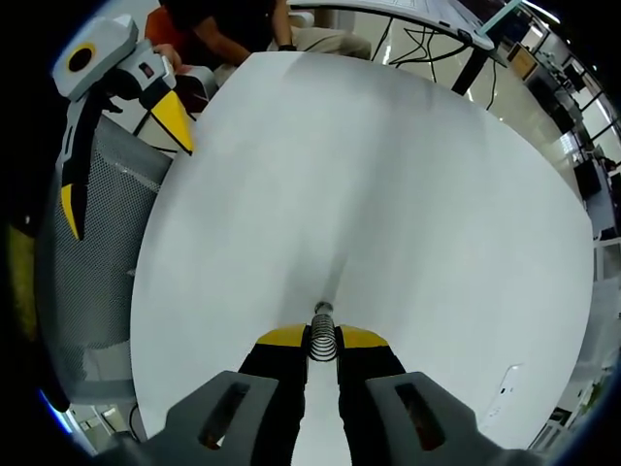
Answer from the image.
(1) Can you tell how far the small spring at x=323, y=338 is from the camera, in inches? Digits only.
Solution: 4.0
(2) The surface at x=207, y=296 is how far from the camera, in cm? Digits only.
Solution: 19.2
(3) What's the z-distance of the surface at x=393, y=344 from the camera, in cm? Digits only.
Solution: 18.0
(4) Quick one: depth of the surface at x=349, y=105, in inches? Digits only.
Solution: 9.2
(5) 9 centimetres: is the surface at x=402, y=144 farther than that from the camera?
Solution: Yes.
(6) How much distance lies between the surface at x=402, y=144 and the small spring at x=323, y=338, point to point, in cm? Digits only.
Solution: 22.9
